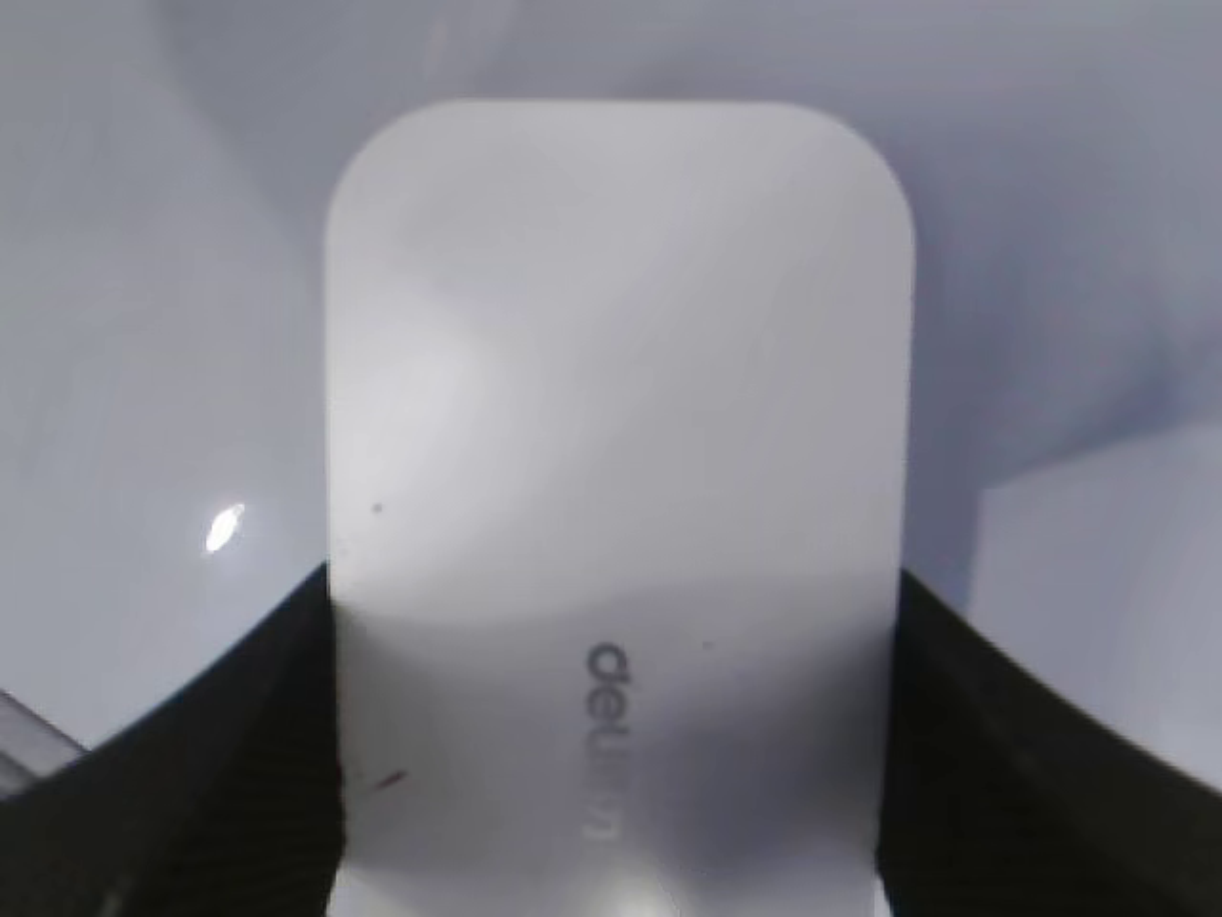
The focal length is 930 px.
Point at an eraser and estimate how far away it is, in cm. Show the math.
Location: (611, 440)
Edges: (329, 509), (902, 509)
Span in the image = 902 - 329 = 573 px
Actual span: about 5.9 cm
Depth = focal length * actual span / span in the image = 930 * 5.9 / 573 = 9.6 cm
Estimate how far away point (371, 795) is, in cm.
10.0
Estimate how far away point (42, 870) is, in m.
0.06
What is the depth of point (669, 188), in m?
0.09
